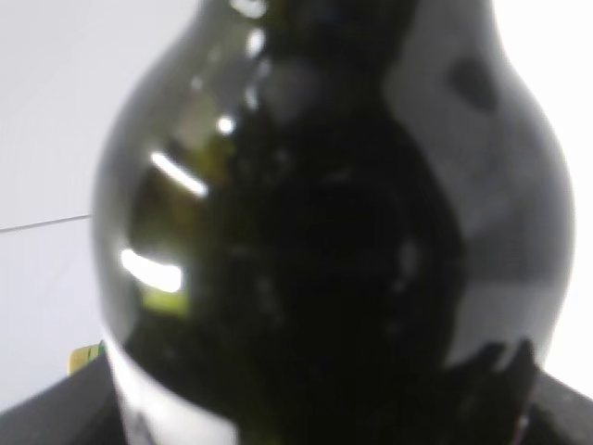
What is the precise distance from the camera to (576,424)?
2.59 inches

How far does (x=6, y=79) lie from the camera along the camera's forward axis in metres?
0.348

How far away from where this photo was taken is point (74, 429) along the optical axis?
0.208ft

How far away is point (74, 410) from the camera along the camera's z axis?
0.069 meters

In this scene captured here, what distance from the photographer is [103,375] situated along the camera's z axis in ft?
0.261

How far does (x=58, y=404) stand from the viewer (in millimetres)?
70

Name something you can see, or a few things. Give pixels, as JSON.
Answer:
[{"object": "dark glass bottle", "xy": [334, 232]}]
